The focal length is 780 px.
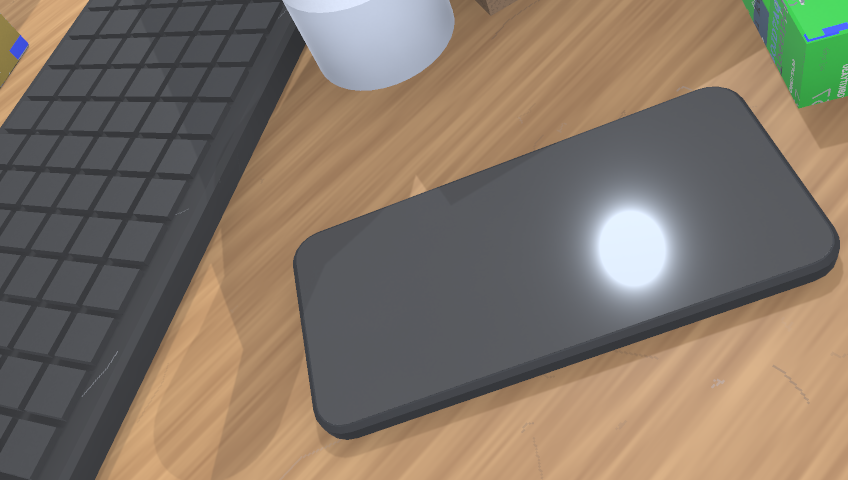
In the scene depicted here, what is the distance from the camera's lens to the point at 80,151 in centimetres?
31.3

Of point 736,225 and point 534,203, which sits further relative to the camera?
point 534,203

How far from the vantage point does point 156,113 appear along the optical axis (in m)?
0.312

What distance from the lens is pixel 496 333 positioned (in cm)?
22.2

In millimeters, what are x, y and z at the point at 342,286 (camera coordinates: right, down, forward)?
(-26, 15, 247)

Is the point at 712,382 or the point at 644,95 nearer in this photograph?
the point at 712,382

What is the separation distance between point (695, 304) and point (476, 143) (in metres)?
0.100

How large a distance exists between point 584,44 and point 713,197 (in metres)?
0.089

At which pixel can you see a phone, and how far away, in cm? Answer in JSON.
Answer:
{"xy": [553, 261], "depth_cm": 23.0}

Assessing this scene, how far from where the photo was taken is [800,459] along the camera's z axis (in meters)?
0.188

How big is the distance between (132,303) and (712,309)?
18.4cm

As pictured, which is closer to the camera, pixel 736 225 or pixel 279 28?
pixel 736 225

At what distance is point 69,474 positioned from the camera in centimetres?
23.3

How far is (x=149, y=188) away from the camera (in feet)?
0.944

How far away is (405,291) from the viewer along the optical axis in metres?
0.239

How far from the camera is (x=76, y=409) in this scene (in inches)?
9.61

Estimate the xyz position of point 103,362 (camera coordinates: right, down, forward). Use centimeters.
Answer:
(-10.4, 4.0, 25.2)

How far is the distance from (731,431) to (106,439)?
18.5 centimetres
